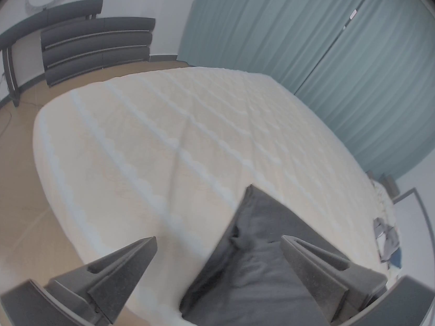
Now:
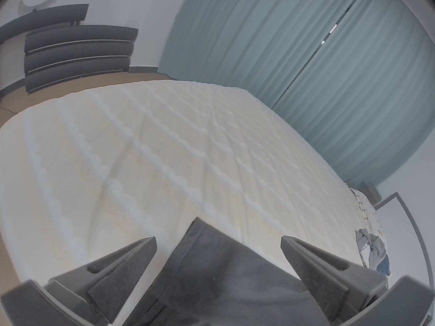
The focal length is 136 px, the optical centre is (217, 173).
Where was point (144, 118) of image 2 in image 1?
[193, 100]
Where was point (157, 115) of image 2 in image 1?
[203, 98]
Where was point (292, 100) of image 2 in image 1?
[315, 87]
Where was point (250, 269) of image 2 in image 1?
[294, 228]
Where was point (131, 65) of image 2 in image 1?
[151, 54]
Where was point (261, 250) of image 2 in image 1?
[299, 215]
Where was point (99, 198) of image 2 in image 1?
[173, 164]
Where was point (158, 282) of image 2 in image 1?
[230, 232]
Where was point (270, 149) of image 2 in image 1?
[299, 134]
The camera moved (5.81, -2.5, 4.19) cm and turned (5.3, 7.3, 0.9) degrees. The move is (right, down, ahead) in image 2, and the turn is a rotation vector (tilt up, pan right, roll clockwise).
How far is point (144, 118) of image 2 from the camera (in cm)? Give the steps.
In image 1: (193, 100)
Lens distortion: too large to triangulate
Estimated depth: about 25.5 cm
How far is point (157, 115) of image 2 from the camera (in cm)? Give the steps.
In image 1: (203, 98)
Lens distortion: too large to triangulate
Estimated depth: about 28.1 cm
